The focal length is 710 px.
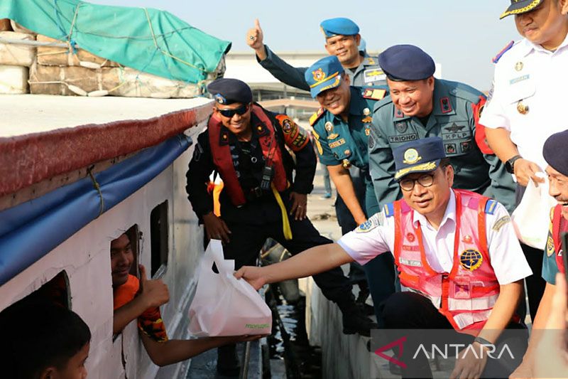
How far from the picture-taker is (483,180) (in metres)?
4.04

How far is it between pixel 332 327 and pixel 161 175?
2597mm

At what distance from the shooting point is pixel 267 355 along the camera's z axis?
6375mm

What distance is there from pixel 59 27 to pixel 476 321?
6467mm

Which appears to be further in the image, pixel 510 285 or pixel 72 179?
pixel 510 285

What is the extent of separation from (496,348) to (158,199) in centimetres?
224

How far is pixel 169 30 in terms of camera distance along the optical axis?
29.1 ft

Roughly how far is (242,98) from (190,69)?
444 cm

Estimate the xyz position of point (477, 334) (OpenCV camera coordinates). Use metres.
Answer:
(0.88, 0.66, 3.20)

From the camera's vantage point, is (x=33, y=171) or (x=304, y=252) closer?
(x=33, y=171)

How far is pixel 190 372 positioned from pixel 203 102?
288 cm

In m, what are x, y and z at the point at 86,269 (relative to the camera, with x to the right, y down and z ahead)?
(-0.73, 0.30, 2.61)

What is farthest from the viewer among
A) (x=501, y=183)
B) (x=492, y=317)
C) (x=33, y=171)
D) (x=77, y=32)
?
(x=77, y=32)

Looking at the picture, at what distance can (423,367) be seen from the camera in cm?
322

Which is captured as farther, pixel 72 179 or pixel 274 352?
pixel 274 352

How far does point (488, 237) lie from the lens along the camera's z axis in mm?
3150

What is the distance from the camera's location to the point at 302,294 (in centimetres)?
1077

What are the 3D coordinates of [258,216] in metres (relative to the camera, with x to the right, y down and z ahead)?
(-0.17, 0.18, 4.72)

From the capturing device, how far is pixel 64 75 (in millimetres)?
8109

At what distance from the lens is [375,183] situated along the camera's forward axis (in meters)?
4.19

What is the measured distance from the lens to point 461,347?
3.24 m

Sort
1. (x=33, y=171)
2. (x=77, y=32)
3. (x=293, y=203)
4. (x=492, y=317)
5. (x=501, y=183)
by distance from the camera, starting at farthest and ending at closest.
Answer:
(x=77, y=32) > (x=293, y=203) > (x=501, y=183) > (x=492, y=317) > (x=33, y=171)

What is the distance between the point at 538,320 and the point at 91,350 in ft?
5.71
